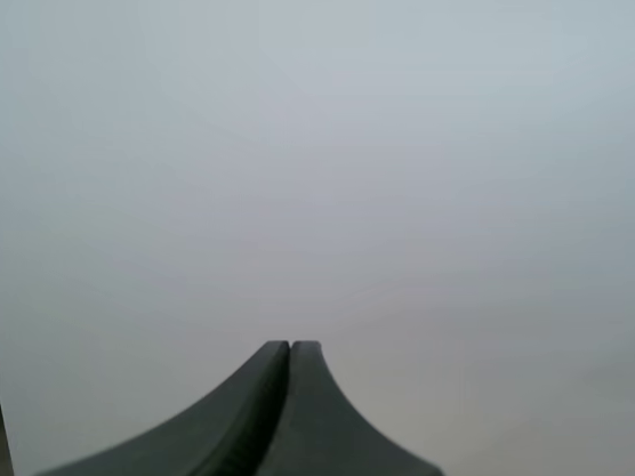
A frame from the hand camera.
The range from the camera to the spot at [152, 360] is 0.521 m.
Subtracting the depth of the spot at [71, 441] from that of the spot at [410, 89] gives -0.100 m.
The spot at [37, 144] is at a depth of 0.502 m.
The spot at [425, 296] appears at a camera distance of 0.469 m.
